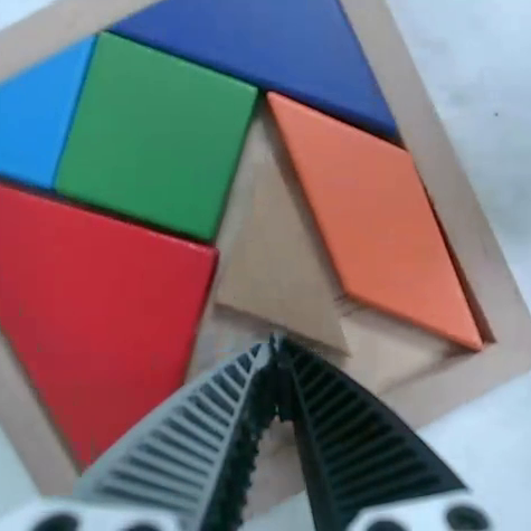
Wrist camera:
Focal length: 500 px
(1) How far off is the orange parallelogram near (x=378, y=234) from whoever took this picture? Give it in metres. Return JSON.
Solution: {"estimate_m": 0.117}
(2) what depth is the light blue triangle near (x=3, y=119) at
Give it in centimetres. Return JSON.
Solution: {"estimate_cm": 11.0}
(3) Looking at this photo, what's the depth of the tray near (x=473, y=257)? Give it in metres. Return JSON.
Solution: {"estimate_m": 0.121}
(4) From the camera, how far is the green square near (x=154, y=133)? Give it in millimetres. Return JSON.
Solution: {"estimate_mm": 113}
